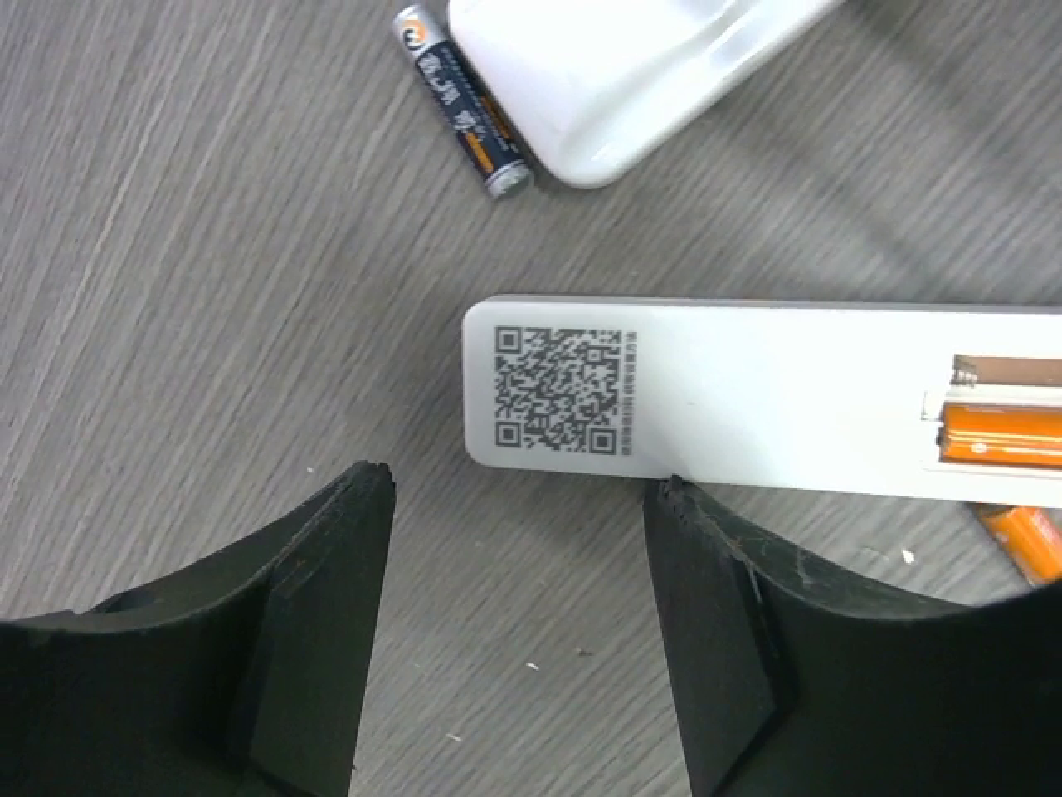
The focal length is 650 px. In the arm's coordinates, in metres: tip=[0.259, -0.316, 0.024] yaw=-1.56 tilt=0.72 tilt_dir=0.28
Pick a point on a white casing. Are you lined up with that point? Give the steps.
White casing: at (813, 397)
Going straight down, the gripper lands at: (527, 470)
Error right in the picture ≈ 0.059 m
Error up in the picture ≈ 0.024 m
Picture right, in the arm's axes = (cos(yaw), sin(yaw)) = (cos(-1.56), sin(-1.56)) = (0.011, -1.000)
Picture up, in the arm's axes = (-sin(yaw), cos(yaw)) = (1.000, 0.011)
Move = error right × picture right + error up × picture up = 0.059 × (0.011, -1.000) + 0.024 × (1.000, 0.011) = (0.025, -0.059) m
Goal = tip + move = (0.259, -0.316) + (0.025, -0.059) = (0.284, -0.375) m
Distance to move = √(0.025² + (-0.059)²) = 0.064 m
Lined up (within 0.02 m)? 0.064 ≥ 0.02, so no
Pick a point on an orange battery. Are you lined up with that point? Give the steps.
Orange battery: at (989, 435)
Going straight down, the gripper lands at: (527, 470)
Error right in the picture ≈ 0.090 m
Error up in the picture ≈ 0.018 m
Picture right, in the arm's axes = (cos(yaw), sin(yaw)) = (cos(-1.56), sin(-1.56)) = (0.011, -1.000)
Picture up, in the arm's axes = (-sin(yaw), cos(yaw)) = (1.000, 0.011)
Move = error right × picture right + error up × picture up = 0.090 × (0.011, -1.000) + 0.018 × (1.000, 0.011) = (0.019, -0.090) m
Goal = tip + move = (0.259, -0.316) + (0.019, -0.090) = (0.278, -0.406) m
Distance to move = √(0.019² + (-0.090)²) = 0.092 m
Lined up (within 0.02 m)? 0.092 ≥ 0.02, so no
